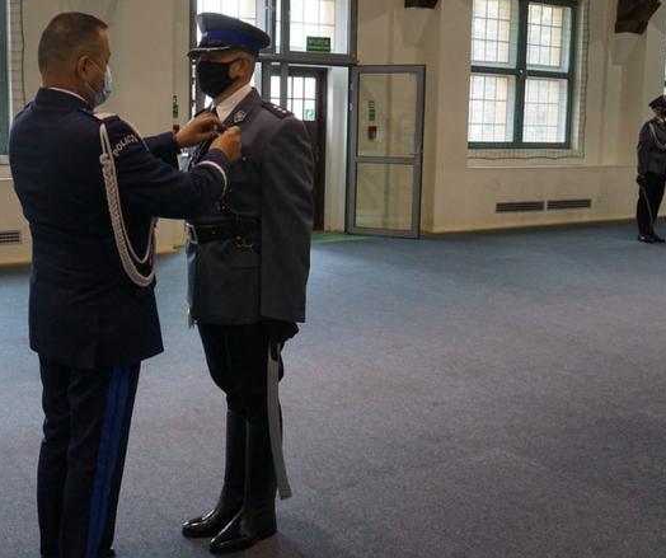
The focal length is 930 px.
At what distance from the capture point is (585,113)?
36.9 ft

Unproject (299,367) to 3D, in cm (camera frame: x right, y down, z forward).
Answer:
(-16, 43, 447)

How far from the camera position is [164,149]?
2396mm

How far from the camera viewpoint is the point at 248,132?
238cm

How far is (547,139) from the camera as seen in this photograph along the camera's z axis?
1116 centimetres

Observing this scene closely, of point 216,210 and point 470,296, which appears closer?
point 216,210

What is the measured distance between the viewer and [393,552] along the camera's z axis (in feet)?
8.50

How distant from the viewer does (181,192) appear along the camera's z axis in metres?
2.05

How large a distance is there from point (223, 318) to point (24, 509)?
38.5 inches

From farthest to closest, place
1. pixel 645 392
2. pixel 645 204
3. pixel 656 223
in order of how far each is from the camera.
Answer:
pixel 656 223 → pixel 645 204 → pixel 645 392

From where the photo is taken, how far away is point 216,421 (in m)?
3.67

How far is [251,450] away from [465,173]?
776 centimetres

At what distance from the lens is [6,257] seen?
7.42m

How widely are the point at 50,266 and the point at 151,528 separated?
3.22 feet

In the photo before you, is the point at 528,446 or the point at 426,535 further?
the point at 528,446

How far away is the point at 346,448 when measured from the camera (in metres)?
3.41

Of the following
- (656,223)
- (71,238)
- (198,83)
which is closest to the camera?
(71,238)

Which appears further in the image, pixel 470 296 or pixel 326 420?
pixel 470 296

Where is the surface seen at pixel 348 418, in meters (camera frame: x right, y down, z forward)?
(0.06, 0.56, 3.75)

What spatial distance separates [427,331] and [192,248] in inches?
118

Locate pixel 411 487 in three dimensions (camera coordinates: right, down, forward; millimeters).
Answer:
(256, 683, 3057)

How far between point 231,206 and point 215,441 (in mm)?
1325

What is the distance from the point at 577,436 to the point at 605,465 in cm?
31
